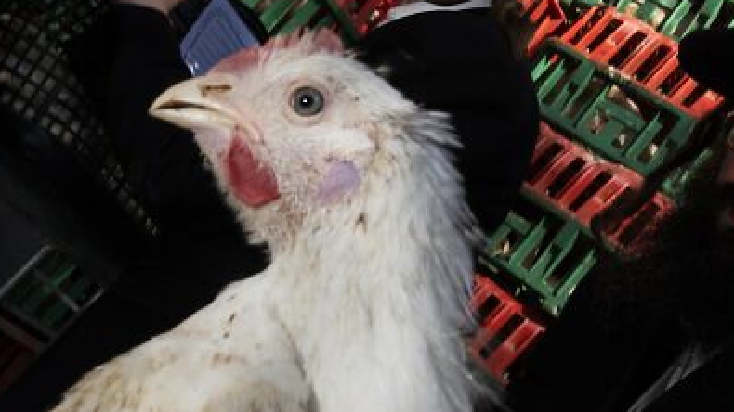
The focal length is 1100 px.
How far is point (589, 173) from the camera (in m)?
2.234
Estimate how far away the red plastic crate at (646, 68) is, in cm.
238.5
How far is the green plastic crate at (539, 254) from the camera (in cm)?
218.0
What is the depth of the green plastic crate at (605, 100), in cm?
234.2
